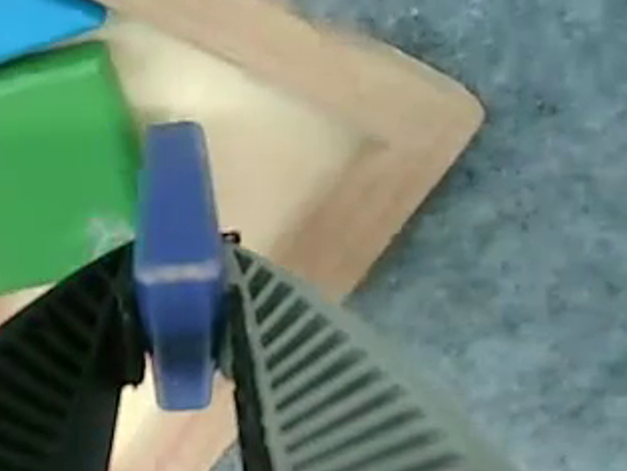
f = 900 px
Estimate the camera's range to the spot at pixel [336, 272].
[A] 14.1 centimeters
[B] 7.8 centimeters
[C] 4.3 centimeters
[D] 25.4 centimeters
[A]
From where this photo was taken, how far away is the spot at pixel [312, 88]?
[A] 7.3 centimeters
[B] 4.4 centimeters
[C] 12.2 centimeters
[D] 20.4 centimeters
[C]
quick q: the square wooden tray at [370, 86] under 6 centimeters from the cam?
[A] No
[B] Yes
[A]
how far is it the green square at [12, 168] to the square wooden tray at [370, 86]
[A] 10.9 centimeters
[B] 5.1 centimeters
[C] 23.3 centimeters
[B]
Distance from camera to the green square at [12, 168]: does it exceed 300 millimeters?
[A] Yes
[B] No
[B]
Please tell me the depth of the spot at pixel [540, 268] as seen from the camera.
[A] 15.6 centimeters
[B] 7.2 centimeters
[A]
